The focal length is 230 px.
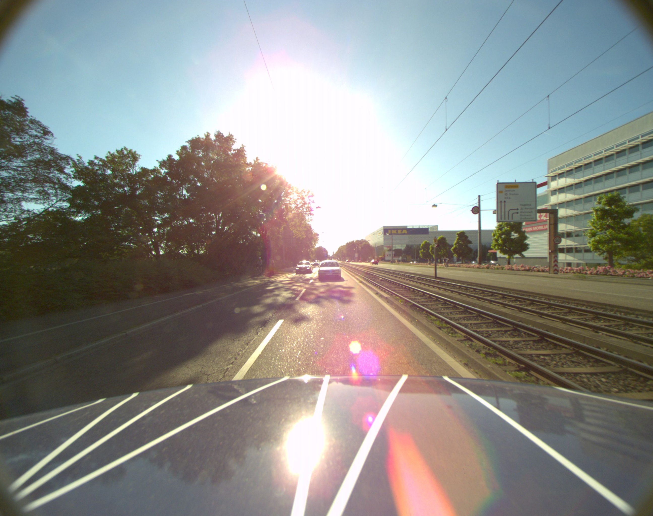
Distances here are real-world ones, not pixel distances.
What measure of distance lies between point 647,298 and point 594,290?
7.36ft

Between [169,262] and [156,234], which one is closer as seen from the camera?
[169,262]

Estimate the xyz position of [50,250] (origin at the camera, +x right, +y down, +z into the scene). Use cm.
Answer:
(-911, -33, 755)

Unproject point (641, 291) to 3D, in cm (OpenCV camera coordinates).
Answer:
(1510, 151, 1103)

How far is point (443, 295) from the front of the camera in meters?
10.2

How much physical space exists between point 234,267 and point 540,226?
319 feet

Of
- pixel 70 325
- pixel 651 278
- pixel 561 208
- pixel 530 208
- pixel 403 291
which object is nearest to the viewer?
pixel 70 325

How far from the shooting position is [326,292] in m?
11.1

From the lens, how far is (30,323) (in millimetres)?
6347

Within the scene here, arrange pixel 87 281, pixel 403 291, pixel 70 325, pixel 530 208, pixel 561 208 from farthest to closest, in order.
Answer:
1. pixel 561 208
2. pixel 530 208
3. pixel 403 291
4. pixel 87 281
5. pixel 70 325

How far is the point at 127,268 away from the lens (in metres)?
10.8

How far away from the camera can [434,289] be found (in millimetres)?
13082

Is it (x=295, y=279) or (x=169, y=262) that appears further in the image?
(x=295, y=279)

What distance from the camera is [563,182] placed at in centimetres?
5143

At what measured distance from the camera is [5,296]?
600 centimetres

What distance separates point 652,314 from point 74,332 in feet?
48.5

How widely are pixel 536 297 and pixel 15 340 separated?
1602 centimetres

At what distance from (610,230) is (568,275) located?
435 centimetres

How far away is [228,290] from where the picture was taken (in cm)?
1267

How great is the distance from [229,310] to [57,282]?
5336 mm

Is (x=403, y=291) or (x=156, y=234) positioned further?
(x=156, y=234)

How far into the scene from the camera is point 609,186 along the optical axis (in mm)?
42979

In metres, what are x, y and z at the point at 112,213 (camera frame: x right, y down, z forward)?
(-14.74, -3.24, 15.71)
